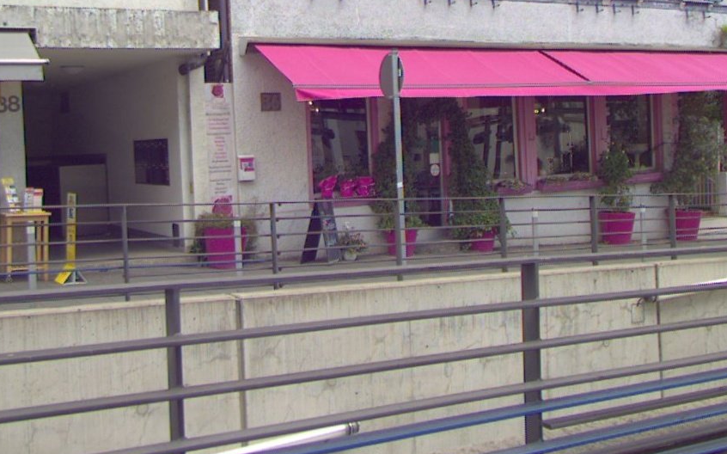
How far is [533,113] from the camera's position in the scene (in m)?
18.6

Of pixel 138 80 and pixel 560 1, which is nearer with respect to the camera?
pixel 138 80

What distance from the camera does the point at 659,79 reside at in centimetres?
1610

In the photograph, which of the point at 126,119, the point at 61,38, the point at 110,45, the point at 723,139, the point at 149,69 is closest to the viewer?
the point at 61,38

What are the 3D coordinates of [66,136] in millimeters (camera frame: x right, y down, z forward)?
(-6385, -1850, 17602)

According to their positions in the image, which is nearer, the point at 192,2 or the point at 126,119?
the point at 192,2

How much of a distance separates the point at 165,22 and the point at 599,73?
810cm

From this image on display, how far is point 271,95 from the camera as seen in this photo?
13.1 metres

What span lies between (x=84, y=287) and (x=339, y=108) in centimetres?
1106

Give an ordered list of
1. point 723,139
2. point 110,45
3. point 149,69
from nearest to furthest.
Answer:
point 110,45 < point 149,69 < point 723,139

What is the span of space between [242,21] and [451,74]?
3.42m

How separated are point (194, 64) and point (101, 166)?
13.9 ft

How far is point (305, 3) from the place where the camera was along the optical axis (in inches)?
527

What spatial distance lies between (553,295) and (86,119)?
1222 cm

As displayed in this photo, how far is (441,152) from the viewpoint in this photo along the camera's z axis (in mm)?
15164

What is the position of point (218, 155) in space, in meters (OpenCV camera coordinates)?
(-2.24, -1.05, 12.80)

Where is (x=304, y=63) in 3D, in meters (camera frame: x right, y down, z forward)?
(-0.88, -2.32, 12.32)

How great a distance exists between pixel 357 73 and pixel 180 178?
3.06m

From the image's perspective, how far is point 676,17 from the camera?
18.5m

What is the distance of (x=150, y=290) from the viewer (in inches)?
388

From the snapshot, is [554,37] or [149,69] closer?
[149,69]

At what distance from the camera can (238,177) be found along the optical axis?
42.4 feet

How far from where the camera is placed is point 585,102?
56.5ft
